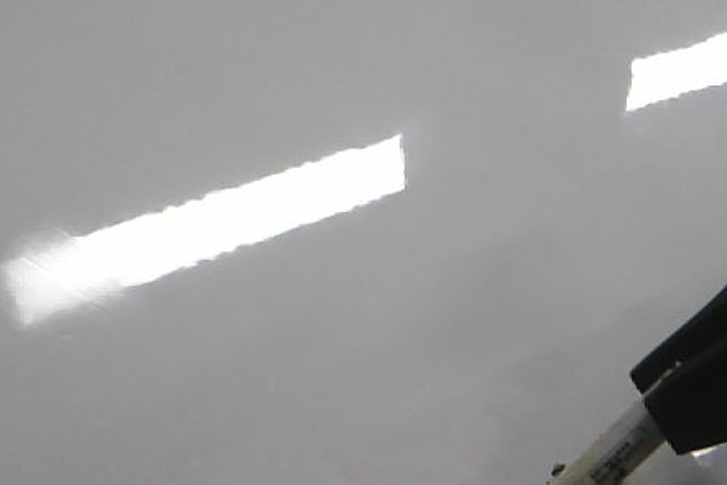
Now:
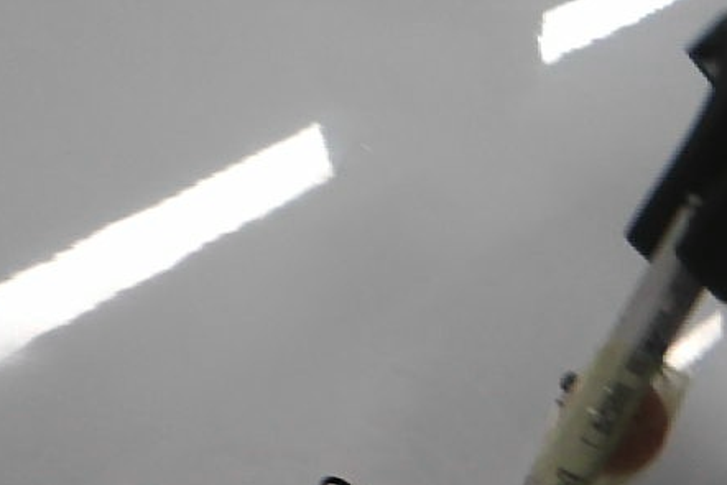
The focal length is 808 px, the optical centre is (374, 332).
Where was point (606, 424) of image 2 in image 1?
moved
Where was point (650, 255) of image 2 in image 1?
moved
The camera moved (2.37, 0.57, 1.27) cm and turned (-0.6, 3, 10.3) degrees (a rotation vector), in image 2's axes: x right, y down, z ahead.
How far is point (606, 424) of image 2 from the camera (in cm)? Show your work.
Same point in image 1: it moved, so can't triangulate
Depth by eye ≈ 19.7 cm
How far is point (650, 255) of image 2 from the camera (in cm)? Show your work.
Same point in image 1: it moved, so can't triangulate
Depth by eye ≈ 20.6 cm
